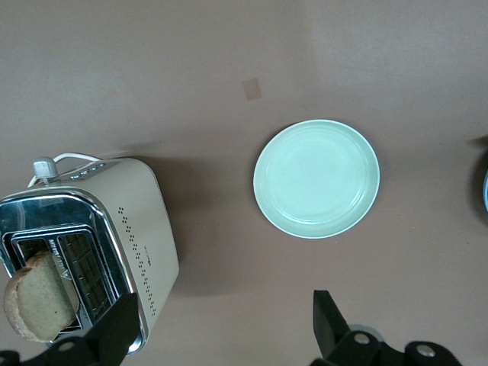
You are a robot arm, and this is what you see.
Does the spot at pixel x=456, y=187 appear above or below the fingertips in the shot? above
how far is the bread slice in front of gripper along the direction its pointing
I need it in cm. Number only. 17.8
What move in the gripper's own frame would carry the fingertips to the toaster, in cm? 16.0 left / 1.4 up / 17.2 forward
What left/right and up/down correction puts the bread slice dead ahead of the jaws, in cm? 23.8 left / 10.0 down
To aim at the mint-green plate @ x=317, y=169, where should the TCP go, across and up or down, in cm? 12.6 right / 6.1 up
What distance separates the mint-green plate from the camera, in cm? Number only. 48.2
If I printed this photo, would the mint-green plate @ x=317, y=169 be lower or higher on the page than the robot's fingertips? higher
